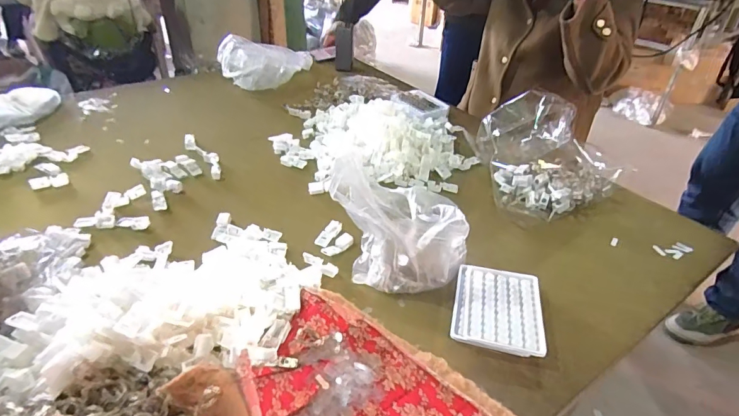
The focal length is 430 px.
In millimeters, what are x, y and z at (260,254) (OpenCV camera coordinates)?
(-154, 66, 605)

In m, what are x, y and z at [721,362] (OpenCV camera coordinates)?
(1.135, 0.498, 1.377)

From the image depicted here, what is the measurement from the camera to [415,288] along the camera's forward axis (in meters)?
0.57

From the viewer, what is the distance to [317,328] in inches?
19.50

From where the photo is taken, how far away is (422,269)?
54.9 cm

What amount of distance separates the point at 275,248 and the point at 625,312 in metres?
0.49

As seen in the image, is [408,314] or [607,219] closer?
[408,314]

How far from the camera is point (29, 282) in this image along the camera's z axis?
50.8 centimetres

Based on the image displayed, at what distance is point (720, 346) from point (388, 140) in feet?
4.53

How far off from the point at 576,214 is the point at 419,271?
361 mm

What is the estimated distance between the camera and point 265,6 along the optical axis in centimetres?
260.2

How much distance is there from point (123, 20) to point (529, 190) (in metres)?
1.94

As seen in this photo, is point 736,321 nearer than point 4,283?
No

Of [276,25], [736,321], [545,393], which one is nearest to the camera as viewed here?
[545,393]

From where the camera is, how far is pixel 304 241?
25.58 inches

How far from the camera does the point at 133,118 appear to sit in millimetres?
976

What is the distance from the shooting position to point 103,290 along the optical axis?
1.642ft

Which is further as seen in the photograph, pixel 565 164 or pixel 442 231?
pixel 565 164

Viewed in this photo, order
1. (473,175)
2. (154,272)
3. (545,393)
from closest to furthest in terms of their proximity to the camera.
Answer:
(545,393)
(154,272)
(473,175)

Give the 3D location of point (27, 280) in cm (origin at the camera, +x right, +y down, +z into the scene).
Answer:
(-40.5, 8.5, 50.5)

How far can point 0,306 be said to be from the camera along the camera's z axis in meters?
0.46

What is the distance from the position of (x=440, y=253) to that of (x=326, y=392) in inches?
8.31

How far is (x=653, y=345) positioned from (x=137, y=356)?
1509mm
